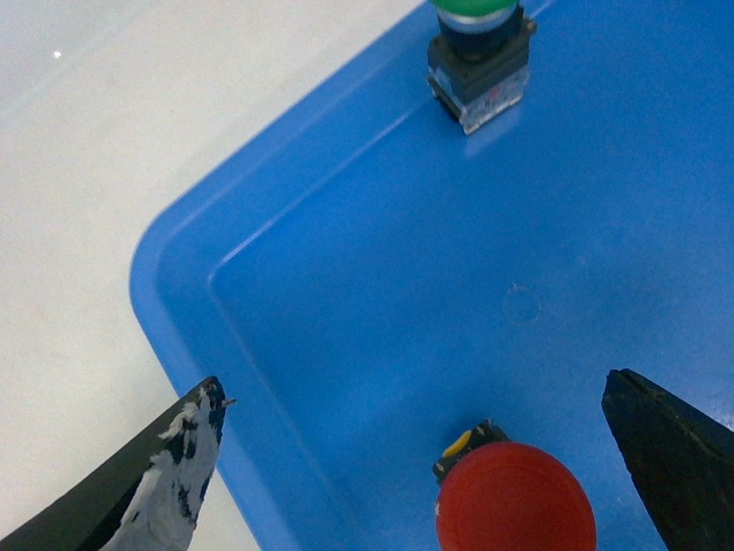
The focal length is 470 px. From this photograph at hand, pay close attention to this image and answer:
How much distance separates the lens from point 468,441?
15.0 centimetres

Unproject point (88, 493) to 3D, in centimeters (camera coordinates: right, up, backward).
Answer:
(-4.2, -2.9, -6.6)

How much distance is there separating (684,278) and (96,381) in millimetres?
268

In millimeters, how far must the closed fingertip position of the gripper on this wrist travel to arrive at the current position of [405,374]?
98

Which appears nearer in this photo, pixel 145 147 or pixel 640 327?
pixel 640 327

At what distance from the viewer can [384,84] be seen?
0.20m

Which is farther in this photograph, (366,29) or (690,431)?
(366,29)

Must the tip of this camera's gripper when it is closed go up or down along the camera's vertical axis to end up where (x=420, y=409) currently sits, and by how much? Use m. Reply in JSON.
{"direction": "down", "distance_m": 0.027}

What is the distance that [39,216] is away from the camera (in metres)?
0.26

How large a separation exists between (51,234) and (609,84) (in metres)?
0.29

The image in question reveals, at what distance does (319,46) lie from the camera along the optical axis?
0.801 feet

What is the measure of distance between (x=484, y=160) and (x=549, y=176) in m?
0.03

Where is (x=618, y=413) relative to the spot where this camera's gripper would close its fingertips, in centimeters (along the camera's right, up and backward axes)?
(4.2, -0.4, 0.2)

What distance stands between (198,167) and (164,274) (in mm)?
69

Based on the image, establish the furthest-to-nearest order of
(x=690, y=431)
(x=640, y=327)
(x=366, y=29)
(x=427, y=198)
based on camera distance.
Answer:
(x=366, y=29) > (x=427, y=198) > (x=640, y=327) > (x=690, y=431)

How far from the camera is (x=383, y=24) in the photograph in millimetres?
239

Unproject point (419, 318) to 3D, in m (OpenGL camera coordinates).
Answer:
(0.017, -0.013, -0.201)

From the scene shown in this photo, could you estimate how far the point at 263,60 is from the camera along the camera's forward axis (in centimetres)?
25.0

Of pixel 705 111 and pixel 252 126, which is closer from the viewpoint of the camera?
pixel 705 111

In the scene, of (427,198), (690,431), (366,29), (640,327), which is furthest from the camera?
(366,29)

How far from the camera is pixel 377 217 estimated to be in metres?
0.21

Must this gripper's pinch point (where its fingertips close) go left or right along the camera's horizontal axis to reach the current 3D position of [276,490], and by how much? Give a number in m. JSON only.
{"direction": "left", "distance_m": 0.047}

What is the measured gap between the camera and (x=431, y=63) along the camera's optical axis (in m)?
0.19

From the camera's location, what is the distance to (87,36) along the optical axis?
28.2 centimetres

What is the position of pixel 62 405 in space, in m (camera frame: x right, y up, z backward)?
(-0.156, -0.058, -0.227)

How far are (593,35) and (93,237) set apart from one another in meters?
0.27

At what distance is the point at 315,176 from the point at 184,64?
4.63 inches
